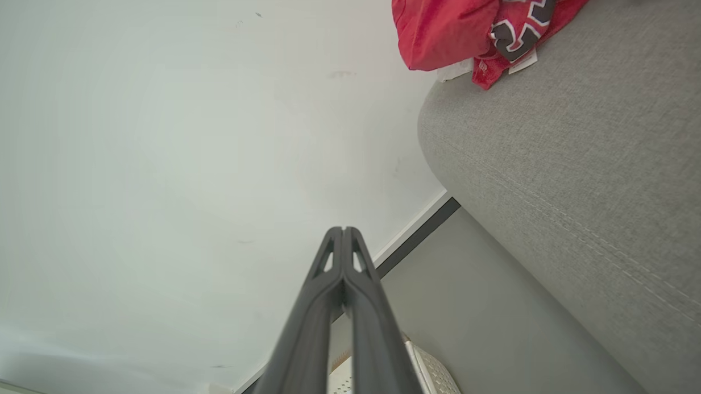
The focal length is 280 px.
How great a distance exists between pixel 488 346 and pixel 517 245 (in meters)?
0.323

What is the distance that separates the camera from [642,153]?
15.6 centimetres

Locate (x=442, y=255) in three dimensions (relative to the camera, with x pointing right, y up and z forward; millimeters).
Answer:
(223, -144, 675)

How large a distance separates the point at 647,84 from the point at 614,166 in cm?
5.3

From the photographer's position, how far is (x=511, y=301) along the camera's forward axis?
492mm

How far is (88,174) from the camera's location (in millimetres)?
529

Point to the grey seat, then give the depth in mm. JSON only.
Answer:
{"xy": [580, 162], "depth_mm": 189}

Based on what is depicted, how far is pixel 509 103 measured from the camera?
0.862ft

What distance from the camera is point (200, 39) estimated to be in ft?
1.537

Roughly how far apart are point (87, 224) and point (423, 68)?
728mm

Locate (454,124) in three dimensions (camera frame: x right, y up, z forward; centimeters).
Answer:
(12.2, 8.6, 33.6)

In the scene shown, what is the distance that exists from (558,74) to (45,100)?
747mm

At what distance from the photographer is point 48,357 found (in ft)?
2.353

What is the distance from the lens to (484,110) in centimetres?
29.3

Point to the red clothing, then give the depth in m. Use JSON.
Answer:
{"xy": [449, 25], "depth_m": 0.248}

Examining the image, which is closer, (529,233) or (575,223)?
(575,223)

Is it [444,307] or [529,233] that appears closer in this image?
[529,233]

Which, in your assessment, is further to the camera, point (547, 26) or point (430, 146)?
point (430, 146)

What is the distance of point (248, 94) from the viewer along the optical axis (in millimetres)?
517
